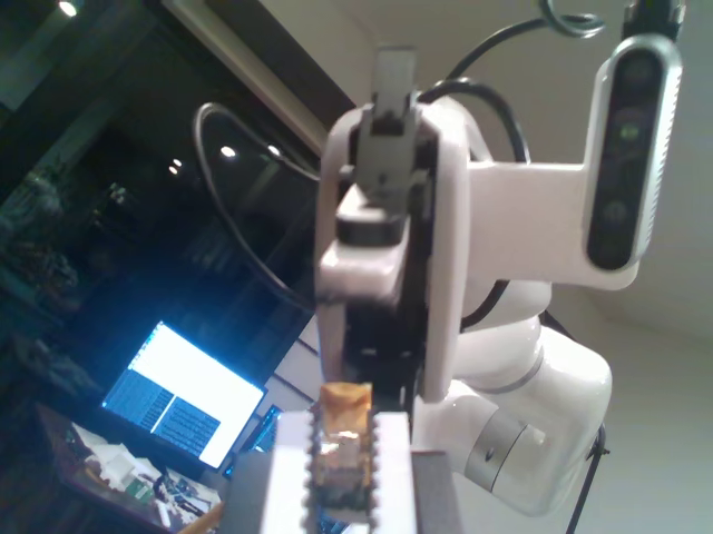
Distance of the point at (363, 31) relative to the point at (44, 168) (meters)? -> 1.5
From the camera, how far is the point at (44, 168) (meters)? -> 2.8
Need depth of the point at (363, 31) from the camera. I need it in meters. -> 3.0
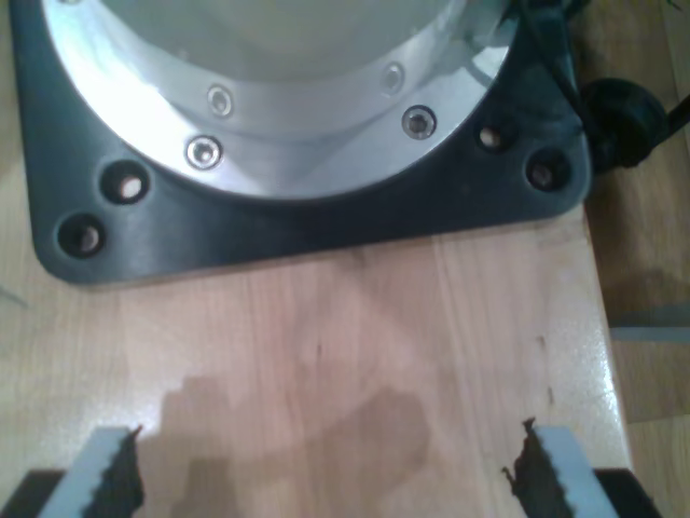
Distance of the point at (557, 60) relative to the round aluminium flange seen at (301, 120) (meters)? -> 0.1
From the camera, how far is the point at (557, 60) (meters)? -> 0.2
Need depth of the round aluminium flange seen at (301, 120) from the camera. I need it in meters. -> 0.1
